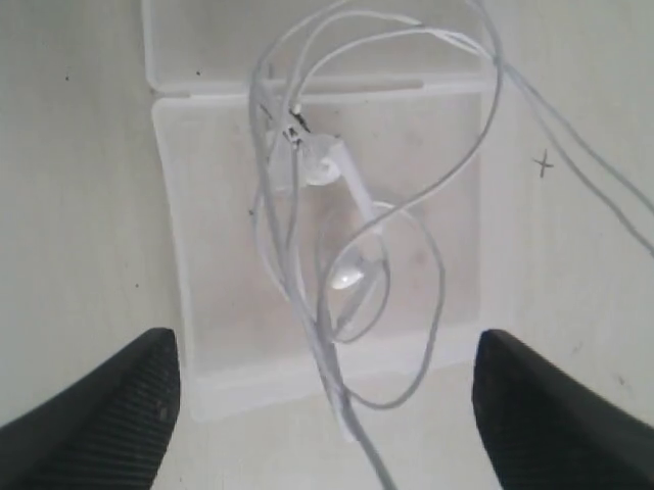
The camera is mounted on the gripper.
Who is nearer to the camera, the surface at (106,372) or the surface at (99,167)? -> surface at (106,372)
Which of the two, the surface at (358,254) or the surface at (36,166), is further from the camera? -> surface at (358,254)
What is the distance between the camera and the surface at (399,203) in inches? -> 6.8
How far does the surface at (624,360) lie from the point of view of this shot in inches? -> 8.7
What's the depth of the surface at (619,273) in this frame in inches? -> 8.2
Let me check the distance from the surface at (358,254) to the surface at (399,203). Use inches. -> 0.9
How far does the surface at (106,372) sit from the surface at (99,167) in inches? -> 2.7
